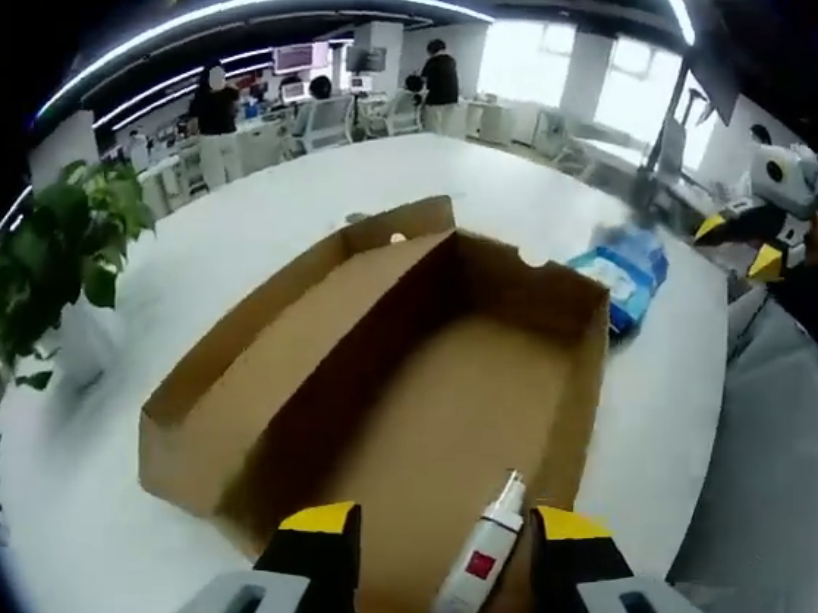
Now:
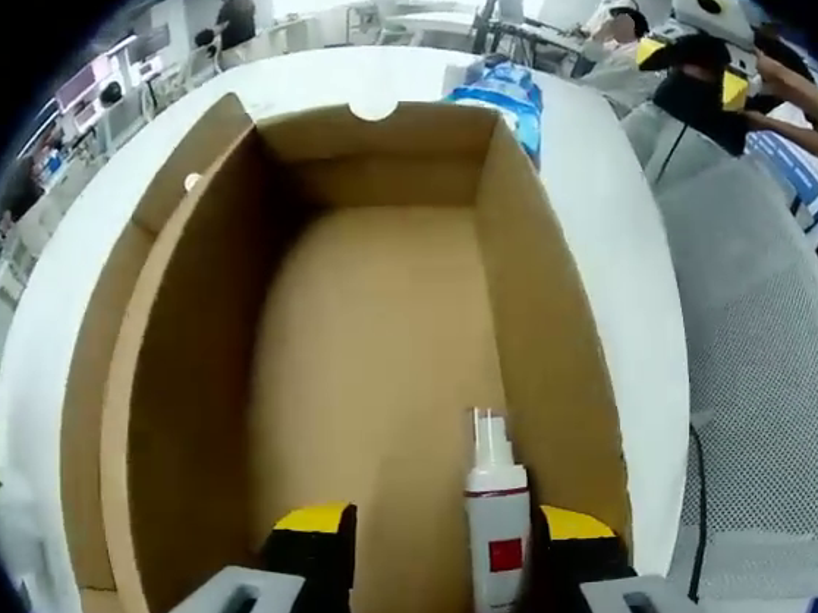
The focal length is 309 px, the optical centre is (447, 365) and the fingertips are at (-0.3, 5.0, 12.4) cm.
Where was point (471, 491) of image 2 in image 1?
[484, 516]
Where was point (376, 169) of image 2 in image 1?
[521, 295]
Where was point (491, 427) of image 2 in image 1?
[516, 487]
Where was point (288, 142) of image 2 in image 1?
[472, 253]
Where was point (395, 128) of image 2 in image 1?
[541, 276]
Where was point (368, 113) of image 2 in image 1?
[528, 260]
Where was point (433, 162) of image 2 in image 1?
[557, 309]
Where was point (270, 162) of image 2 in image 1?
[455, 259]
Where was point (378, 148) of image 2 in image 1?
[526, 285]
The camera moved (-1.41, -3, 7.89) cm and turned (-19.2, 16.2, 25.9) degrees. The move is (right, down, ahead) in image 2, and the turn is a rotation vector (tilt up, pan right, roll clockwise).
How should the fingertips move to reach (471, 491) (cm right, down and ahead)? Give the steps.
Same point in image 1: (484, 516)
Lens distortion: small
With the camera's turn undone = (484, 516) rotated by (19.2, -16.2, -25.9) degrees = (433, 394)
Shift in y = 394 - 491 = -97 px
Pixels from centre = 394 - 365 = 29 px
Depth = (focal length * move down - pixels from centre * move ahead) / shift = (309 * (-3) - 29 * 7.89) / (-97) = (-927 - 228.81) / (-97) = -1155.81 / (-97) = 11.9 cm
Right of the camera ≈ 1.0 cm
Down from the camera ≈ 5.2 cm
From the fingertips = (right, down, depth) - fingertips = (1.0, 5.2, 11.9) - (-0.3, 5.0, 12.4) = (1.3, 0.2, -0.5) cm
If I closed now, would that point be between the fingertips? yes
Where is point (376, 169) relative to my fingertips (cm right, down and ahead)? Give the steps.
Same point in image 1: (521, 295)
Lens distortion: too large to triangulate
Depth by eye ≈ 17.3 cm
Right of the camera ≈ -4.8 cm
Down from the camera ≈ -13.2 cm
From the fingertips = (right, down, depth) - fingertips = (-4.8, -13.2, 17.3) - (-0.3, 5.0, 12.4) = (-4.5, -18.2, 4.9) cm
If I closed now, would that point be between the fingertips? no
